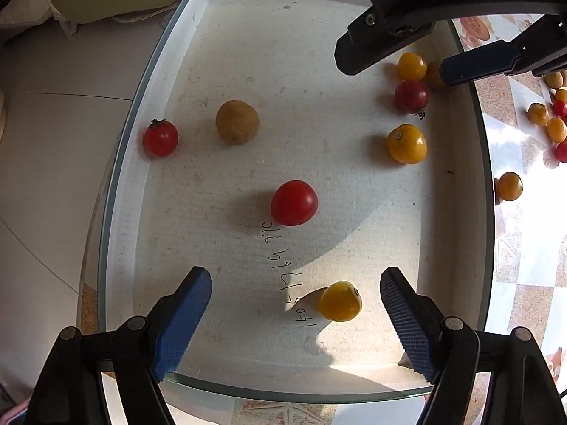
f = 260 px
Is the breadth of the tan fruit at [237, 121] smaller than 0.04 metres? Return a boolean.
True
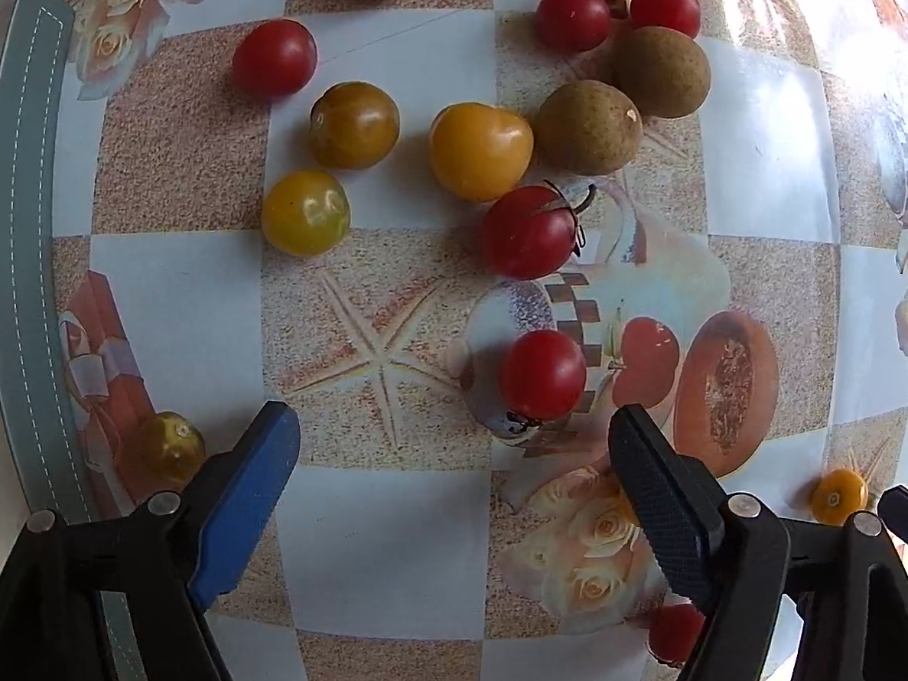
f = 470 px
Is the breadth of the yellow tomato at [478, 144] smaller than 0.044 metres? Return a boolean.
True
